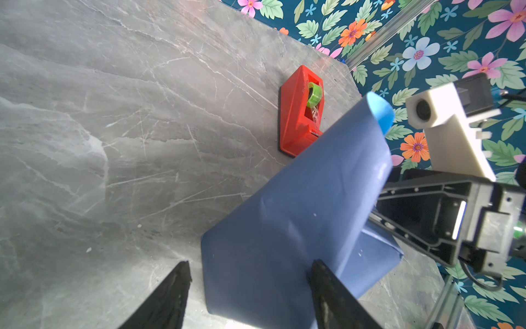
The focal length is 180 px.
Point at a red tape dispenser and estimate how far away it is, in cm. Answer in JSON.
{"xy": [299, 114], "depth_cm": 31.3}
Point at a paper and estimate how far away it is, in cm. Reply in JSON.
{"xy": [284, 242], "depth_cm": 10.3}
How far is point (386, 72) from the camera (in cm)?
64.5
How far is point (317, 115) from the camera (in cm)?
33.2
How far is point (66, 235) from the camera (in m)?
0.15
